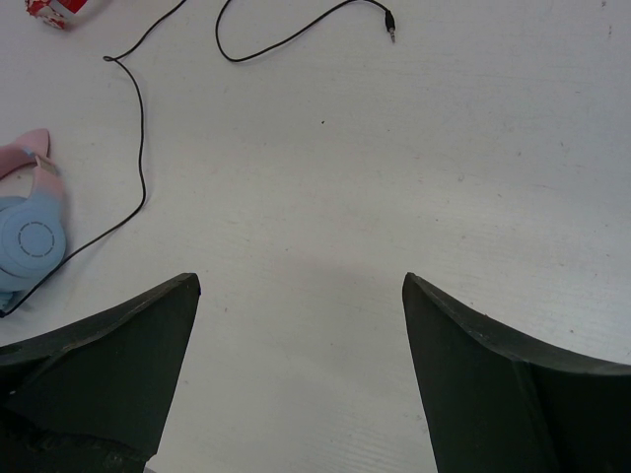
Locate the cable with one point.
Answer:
(141, 148)

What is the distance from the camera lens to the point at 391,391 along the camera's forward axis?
269mm

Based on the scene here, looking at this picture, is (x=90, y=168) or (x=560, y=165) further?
(x=90, y=168)

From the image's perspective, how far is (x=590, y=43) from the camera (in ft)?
1.01

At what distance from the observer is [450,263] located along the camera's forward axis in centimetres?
28.6

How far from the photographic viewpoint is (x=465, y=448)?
92mm

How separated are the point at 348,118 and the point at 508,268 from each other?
0.611ft

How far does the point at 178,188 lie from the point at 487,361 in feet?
1.16

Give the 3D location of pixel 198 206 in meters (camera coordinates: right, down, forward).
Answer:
(-0.111, -0.034, 0.366)

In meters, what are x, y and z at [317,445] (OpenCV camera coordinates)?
(0.001, 0.144, 0.272)

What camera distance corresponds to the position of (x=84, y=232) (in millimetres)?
398

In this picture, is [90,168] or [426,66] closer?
[426,66]

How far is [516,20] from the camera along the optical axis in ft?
1.10

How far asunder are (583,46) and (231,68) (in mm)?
326

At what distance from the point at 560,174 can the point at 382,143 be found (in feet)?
0.45

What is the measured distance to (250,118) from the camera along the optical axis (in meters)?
0.38

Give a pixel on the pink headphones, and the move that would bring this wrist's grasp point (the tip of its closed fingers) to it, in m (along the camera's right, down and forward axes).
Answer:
[30,241], offset (-0.261, -0.017, 0.207)

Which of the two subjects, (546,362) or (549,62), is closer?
(546,362)

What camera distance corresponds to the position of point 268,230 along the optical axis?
337mm
